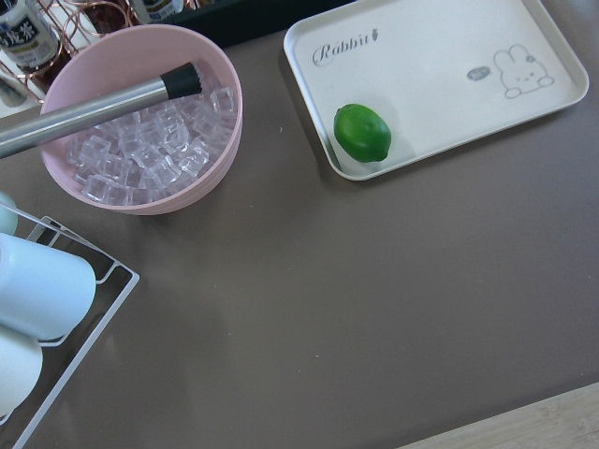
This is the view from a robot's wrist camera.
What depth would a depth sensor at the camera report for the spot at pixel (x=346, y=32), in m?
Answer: 0.537 m.
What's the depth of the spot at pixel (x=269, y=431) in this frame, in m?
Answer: 0.410 m.
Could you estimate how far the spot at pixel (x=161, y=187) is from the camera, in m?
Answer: 0.419 m.
